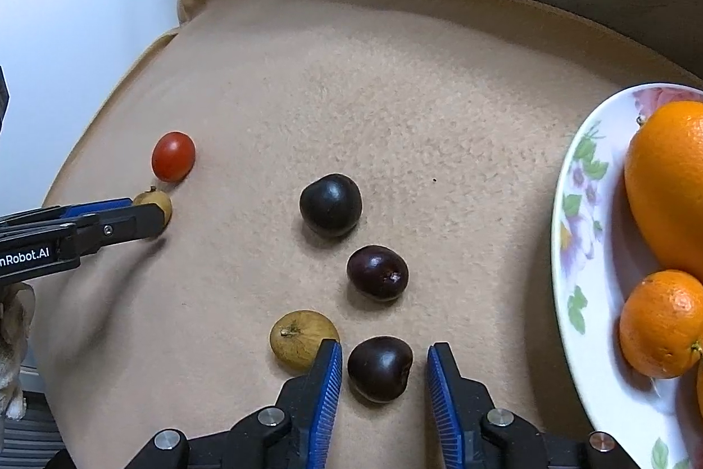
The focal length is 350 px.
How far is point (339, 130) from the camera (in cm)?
17.3
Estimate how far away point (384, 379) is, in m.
0.116
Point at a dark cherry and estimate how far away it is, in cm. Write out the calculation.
Pixel: (376, 270)
Edge pixels: (351, 255), (404, 288)
Size in the image = sqrt((404 - 351)^2 + (288 - 255)^2) = 62 px
Real size ≈ 2.4 cm
Distance from the camera = focal length * real size / size in the image = 350 * 2.4 / 62 = 13.5 cm
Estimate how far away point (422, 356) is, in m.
0.131
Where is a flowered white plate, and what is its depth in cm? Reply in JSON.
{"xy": [601, 255], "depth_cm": 10.9}
